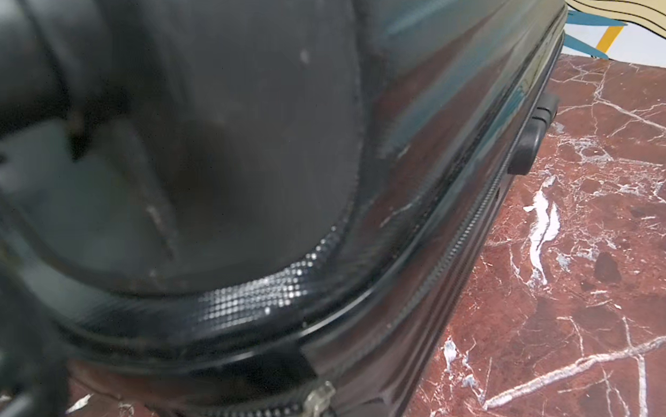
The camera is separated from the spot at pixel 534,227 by 0.289 m.
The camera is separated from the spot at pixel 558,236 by 0.280 m.
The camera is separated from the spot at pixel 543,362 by 0.207 m.
